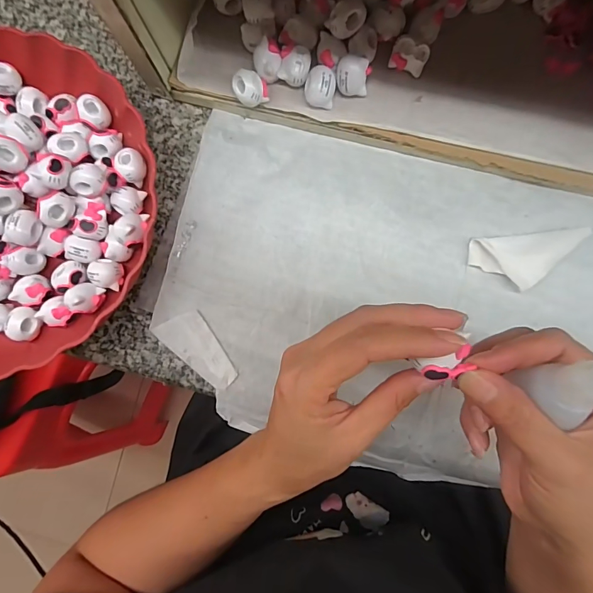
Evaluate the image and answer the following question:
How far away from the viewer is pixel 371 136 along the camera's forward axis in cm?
28.6

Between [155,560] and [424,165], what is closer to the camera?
[155,560]

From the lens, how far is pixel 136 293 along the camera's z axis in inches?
11.77

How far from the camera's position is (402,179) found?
292 mm

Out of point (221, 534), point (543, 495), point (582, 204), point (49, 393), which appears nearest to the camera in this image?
point (543, 495)

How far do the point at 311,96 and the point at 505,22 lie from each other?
0.15 m

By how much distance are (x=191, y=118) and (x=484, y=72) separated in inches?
8.77

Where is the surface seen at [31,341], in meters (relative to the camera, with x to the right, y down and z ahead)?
(-0.201, 0.034, 0.289)

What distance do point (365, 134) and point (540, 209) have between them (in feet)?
0.45

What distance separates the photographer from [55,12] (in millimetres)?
330

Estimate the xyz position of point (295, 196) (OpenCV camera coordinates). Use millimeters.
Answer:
(-1, -76, 296)

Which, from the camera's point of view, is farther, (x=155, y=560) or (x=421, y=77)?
(x=421, y=77)

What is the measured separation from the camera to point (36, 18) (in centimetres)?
33.1

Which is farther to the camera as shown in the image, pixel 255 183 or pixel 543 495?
pixel 255 183

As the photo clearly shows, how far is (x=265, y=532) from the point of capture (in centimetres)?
31.3

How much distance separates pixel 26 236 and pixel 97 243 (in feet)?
0.15

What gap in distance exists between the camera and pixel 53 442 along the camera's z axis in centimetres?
62.2

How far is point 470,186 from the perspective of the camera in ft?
0.95

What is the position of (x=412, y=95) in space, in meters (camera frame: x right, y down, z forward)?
(0.084, -0.145, 0.286)

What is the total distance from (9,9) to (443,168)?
390 mm

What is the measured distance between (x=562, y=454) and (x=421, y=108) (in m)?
0.24

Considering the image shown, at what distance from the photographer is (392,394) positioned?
0.18 metres

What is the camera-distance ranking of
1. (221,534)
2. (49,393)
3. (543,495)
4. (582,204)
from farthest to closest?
(49,393) > (582,204) > (221,534) > (543,495)
